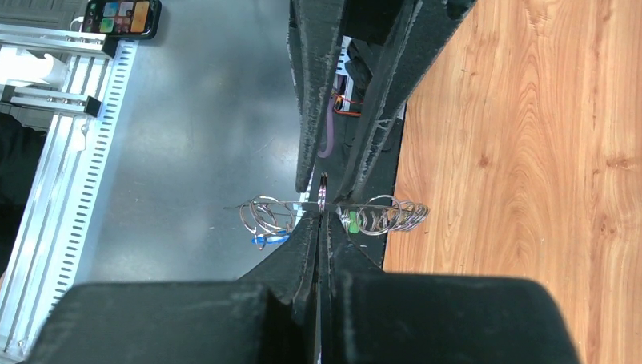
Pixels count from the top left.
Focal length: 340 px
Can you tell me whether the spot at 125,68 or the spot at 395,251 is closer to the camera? The spot at 395,251.
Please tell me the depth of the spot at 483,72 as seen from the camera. 49.7 cm.
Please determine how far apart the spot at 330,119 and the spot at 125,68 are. 37.6 cm.
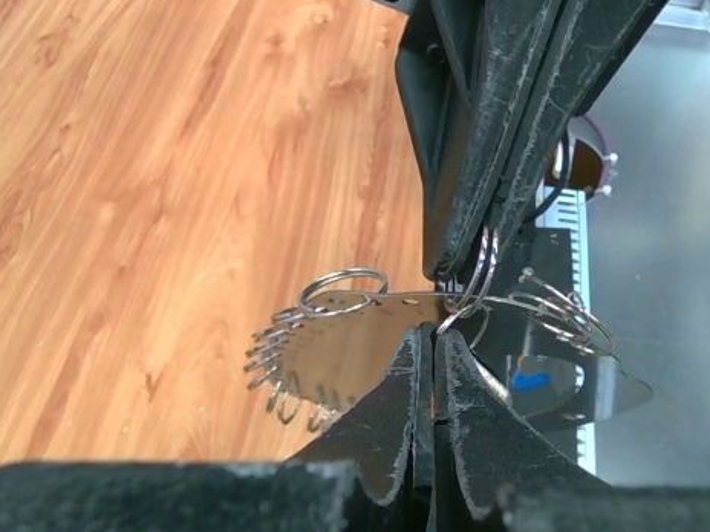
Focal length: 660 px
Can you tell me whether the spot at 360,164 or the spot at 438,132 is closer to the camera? The spot at 438,132.
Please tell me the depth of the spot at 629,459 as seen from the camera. 46.8 cm.
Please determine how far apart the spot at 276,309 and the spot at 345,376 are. 38.5 cm.
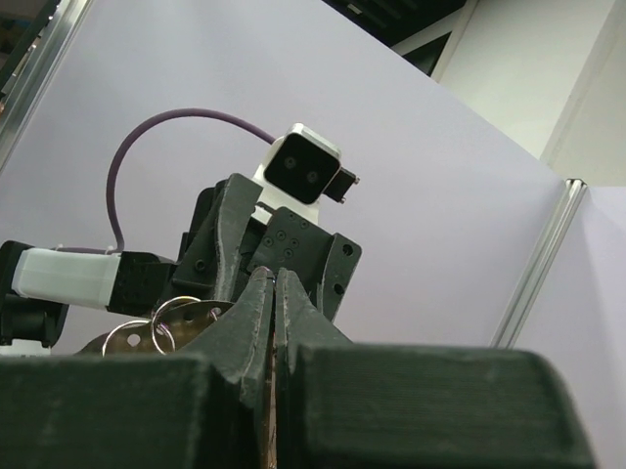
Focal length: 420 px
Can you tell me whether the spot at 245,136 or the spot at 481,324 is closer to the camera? The spot at 245,136.
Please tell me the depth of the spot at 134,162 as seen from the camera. 64.4 cm.
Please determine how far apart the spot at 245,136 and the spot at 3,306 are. 43.2 cm.
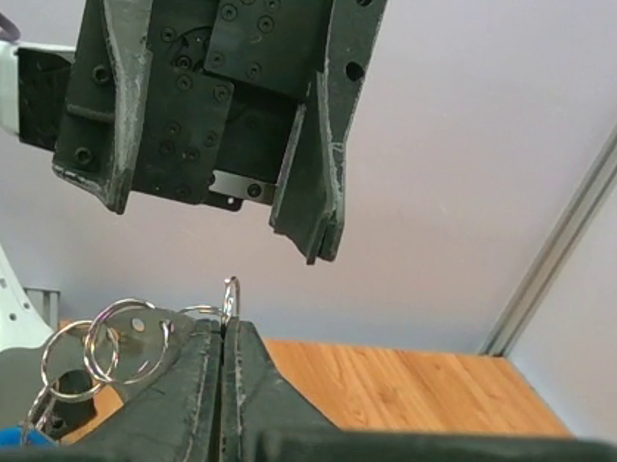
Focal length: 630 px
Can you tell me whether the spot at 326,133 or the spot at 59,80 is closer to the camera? The spot at 326,133.
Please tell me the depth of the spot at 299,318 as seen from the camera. 95.0 cm.
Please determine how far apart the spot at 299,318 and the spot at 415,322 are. 20.0 cm.
